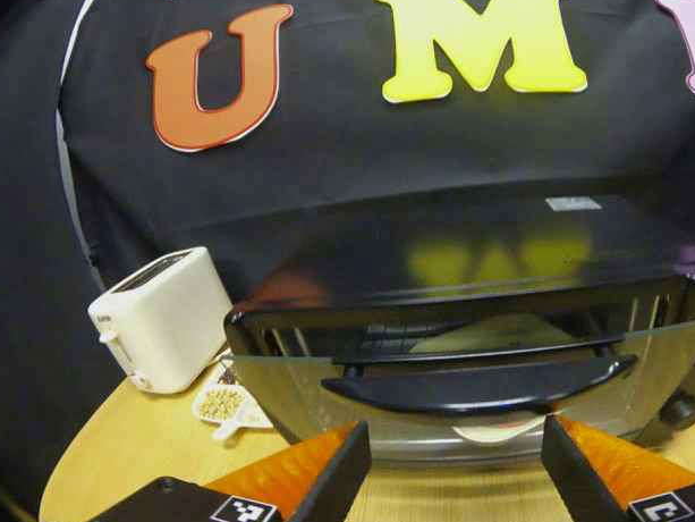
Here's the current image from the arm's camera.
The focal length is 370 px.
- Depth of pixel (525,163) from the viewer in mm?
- 482 mm
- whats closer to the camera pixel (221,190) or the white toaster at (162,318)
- the white toaster at (162,318)
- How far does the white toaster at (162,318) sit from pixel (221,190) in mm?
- 273 mm
